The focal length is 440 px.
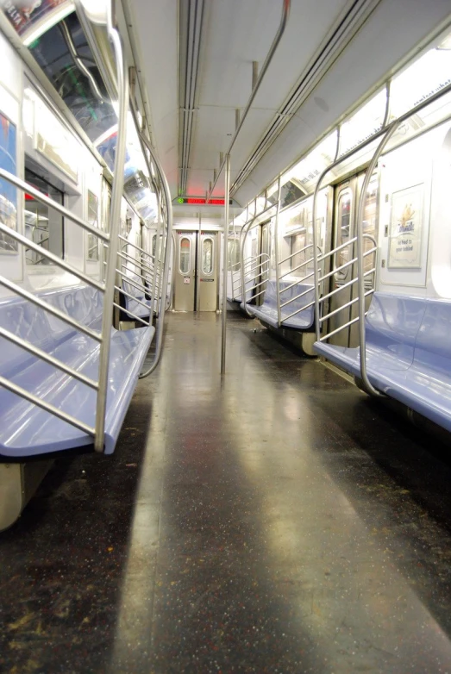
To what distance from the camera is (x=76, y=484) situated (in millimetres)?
2172

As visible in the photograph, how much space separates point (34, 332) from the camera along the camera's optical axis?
2.40m

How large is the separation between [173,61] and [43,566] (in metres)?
3.83

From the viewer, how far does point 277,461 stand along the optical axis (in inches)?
99.3

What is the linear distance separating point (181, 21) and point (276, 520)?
11.2ft

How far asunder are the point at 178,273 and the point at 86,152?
7.75 meters

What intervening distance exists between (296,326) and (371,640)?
4.51 metres

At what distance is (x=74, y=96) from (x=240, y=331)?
5.62 metres

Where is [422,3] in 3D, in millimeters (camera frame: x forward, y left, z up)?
(2520, -1122, 1894)

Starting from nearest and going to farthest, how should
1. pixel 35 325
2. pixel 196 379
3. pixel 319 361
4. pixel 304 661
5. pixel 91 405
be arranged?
pixel 304 661, pixel 91 405, pixel 35 325, pixel 196 379, pixel 319 361

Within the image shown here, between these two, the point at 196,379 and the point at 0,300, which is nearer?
the point at 0,300

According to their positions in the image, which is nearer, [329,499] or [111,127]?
[329,499]

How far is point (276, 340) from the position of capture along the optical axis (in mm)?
7320

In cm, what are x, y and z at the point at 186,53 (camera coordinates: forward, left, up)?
(376, 33, 240)

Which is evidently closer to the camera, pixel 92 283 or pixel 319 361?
pixel 92 283

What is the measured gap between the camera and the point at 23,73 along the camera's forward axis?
2701 mm

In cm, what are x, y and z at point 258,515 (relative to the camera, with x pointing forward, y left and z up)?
(195, -14, -79)

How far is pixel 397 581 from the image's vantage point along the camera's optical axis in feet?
5.04

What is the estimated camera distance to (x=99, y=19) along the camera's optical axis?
8.47 feet

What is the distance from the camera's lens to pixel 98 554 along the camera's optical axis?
1635mm

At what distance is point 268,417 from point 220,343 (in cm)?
356

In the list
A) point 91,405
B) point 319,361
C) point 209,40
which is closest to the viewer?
point 91,405

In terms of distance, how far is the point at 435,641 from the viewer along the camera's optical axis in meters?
1.28
